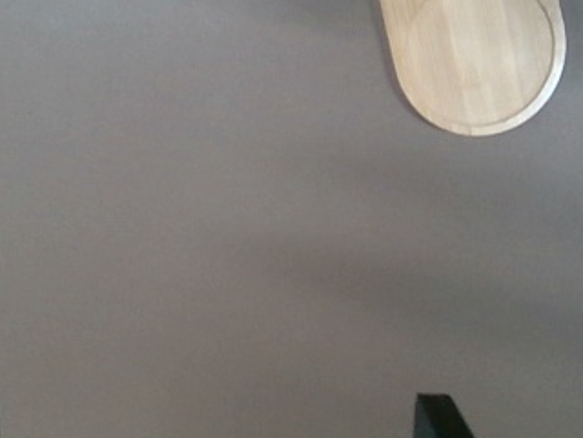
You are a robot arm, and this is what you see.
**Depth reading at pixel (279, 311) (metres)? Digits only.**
0.622

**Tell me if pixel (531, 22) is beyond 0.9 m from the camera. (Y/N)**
N

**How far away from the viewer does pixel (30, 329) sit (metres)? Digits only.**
0.616

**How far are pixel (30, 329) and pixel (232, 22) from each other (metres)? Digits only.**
0.319

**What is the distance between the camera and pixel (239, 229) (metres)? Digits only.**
0.603

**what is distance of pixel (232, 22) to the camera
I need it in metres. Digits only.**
0.562

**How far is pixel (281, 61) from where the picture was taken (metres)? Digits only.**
0.571

